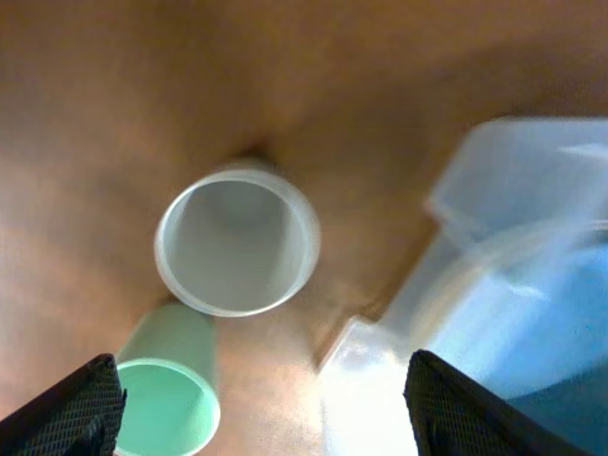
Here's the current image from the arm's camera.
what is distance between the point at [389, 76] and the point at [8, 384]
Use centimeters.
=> 37.2
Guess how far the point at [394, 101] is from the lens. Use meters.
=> 0.267
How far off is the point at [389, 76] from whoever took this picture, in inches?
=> 10.3
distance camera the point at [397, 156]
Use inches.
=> 11.0
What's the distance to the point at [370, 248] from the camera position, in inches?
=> 11.9
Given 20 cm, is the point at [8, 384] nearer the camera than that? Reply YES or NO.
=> NO
